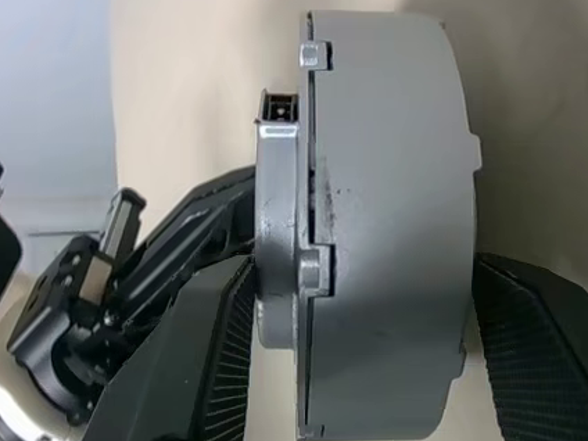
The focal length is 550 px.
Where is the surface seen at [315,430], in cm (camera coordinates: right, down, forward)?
(0.4, 3.9, 10.2)

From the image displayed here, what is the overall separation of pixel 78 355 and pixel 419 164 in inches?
5.37

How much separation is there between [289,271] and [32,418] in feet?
0.43

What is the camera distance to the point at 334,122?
89mm

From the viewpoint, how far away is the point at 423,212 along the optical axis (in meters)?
0.08

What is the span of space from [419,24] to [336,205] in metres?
0.04

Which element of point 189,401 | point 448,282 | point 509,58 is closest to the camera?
point 189,401

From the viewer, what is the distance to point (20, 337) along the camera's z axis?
173 millimetres

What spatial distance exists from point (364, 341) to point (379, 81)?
0.142ft

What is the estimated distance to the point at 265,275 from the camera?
10.1 centimetres

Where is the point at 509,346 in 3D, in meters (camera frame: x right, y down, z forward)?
(0.033, 0.019, 0.084)

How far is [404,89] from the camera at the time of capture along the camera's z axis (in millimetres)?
91

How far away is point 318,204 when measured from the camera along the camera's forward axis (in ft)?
0.28

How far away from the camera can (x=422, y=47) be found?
9.9 cm

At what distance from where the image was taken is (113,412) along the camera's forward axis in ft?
0.21

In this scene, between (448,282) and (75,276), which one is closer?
(448,282)

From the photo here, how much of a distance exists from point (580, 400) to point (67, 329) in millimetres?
147

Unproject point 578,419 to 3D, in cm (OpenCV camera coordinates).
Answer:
(3.4, 2.4, 6.5)

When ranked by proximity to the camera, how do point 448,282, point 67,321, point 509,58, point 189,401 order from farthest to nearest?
point 67,321
point 509,58
point 448,282
point 189,401

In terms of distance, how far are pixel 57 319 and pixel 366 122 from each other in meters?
0.12

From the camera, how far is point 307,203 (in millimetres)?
85

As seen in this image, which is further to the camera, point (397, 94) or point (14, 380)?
point (14, 380)
